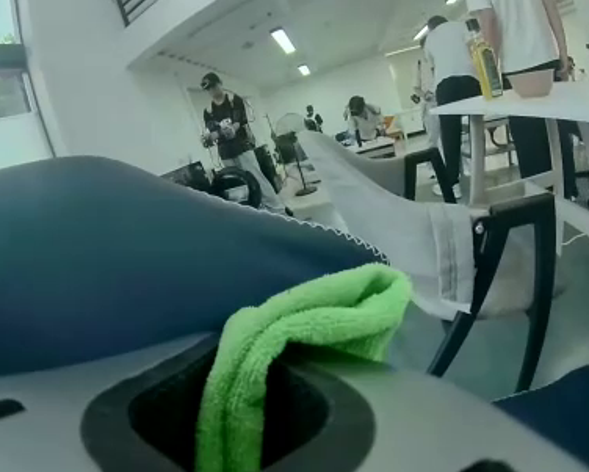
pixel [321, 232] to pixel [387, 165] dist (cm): 58.9
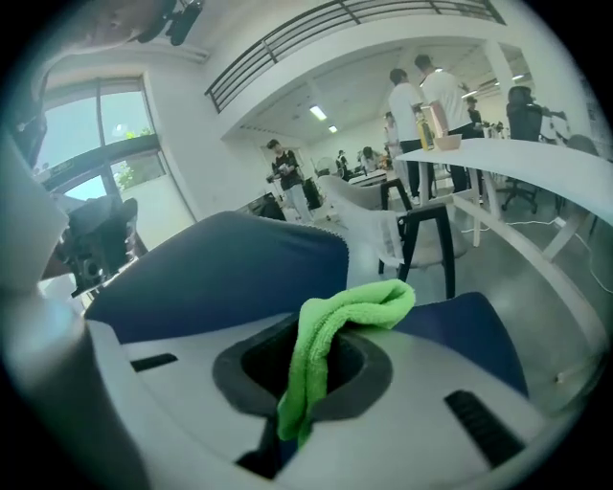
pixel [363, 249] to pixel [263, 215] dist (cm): 135.5
